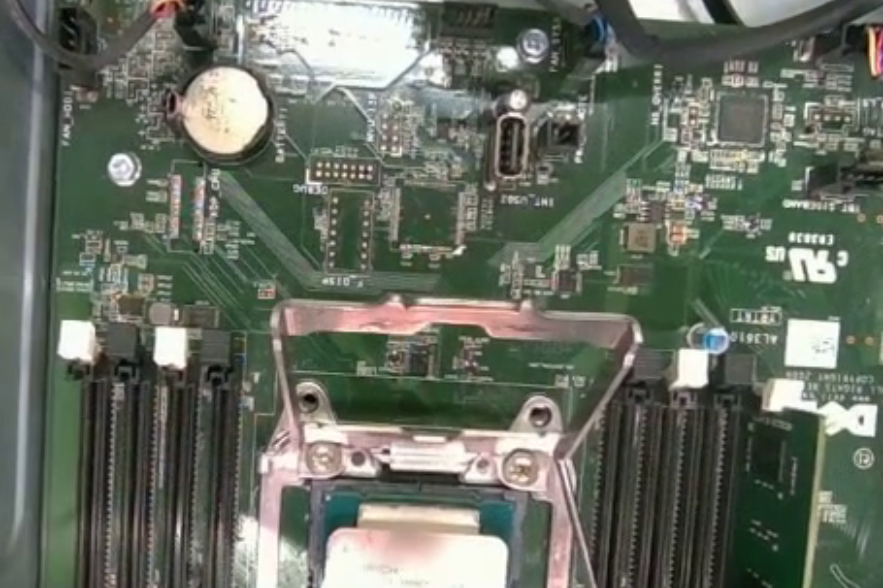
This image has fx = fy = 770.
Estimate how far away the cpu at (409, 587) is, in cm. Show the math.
True size ~ 5.5 cm
Edges: (319, 587), (542, 587)
Size in pixels = 542 - 319 = 223 px
Distance from the camera = focal length * true size / size in pixels = 770 * 5.5 / 223 = 19.0 cm
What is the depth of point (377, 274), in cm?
18.6
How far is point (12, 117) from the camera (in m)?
0.166
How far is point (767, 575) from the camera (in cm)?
17.1
